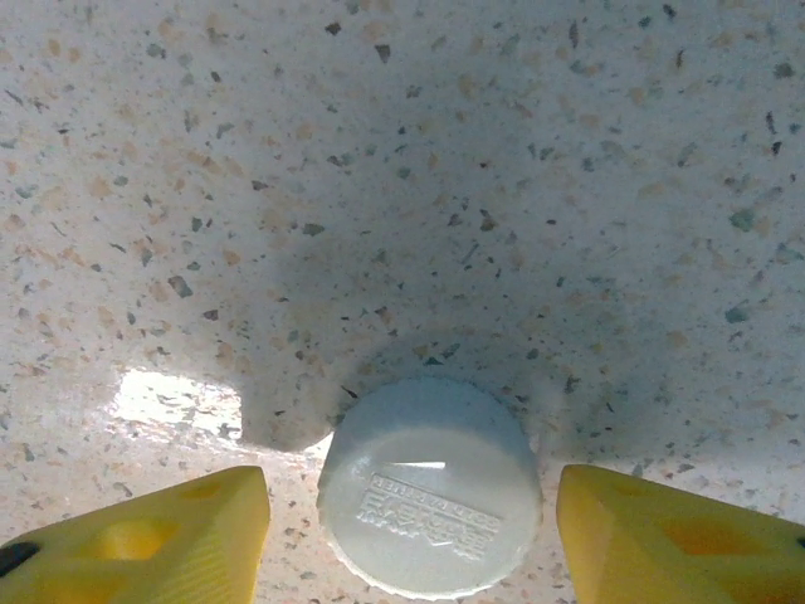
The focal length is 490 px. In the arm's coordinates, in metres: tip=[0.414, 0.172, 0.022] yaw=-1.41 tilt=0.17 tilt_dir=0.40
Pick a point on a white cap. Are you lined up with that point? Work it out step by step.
White cap: pixel (432, 500)
Where the gripper would land: (411, 490)
Gap right in the image ≈ 0.005 m
Gap up in the image ≈ 0.003 m
Image right, in the arm's axes = (cos(yaw), sin(yaw)) = (cos(-1.41), sin(-1.41)) = (0.160, -0.987)
Image up, in the arm's axes = (-sin(yaw), cos(yaw)) = (0.987, 0.160)
Move = gap right × image right + gap up × image up = 0.005 × (0.160, -0.987) + 0.003 × (0.987, 0.160) = (0.004, -0.004) m
Target = tip + move = (0.414, 0.172) + (0.004, -0.004) = (0.418, 0.168) m
Distance to move = √(0.004² + (-0.004)²) = 0.006 m
Lined up (within 0.02 m)? 0.006 < 0.02, so yes
